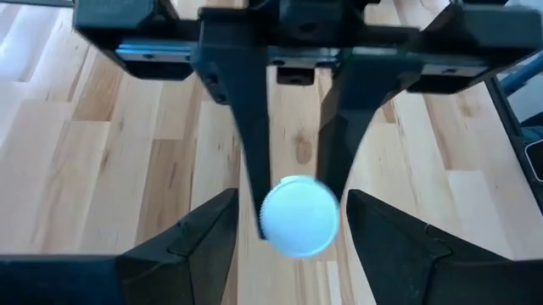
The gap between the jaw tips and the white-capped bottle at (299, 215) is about 7 mm.
